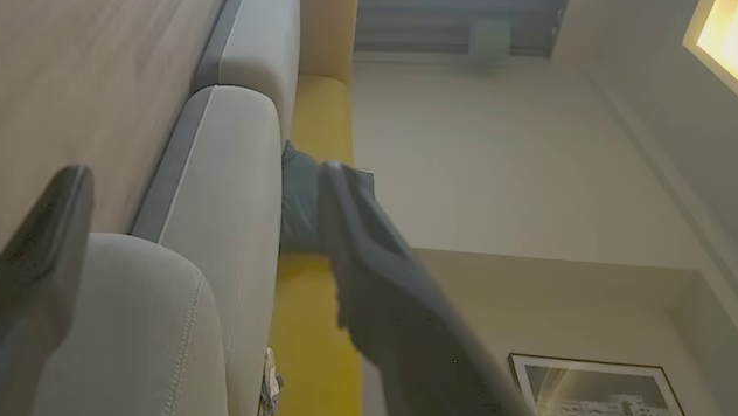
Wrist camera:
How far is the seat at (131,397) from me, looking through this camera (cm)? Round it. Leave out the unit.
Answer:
60
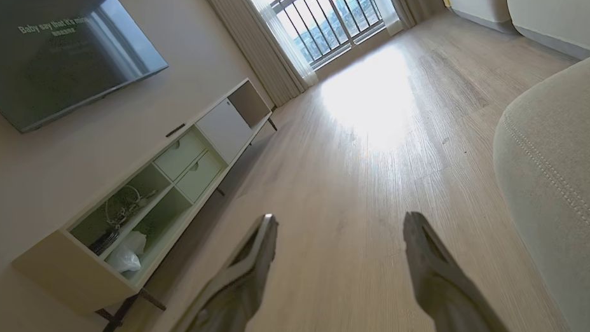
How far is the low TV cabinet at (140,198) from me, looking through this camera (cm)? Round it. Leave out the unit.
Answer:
160
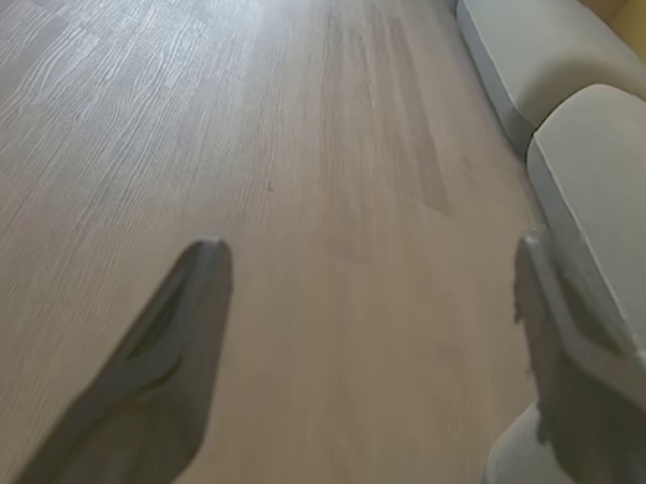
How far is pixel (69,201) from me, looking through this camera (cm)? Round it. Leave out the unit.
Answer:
92
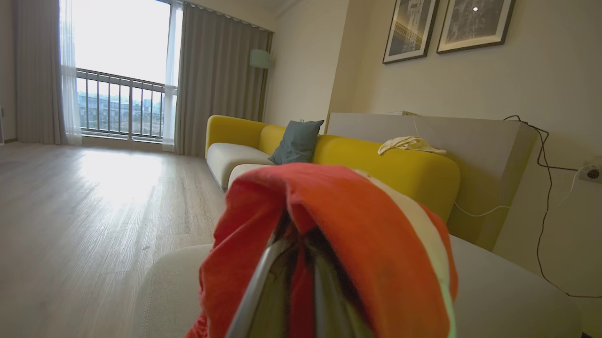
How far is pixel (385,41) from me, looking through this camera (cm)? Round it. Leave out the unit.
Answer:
200
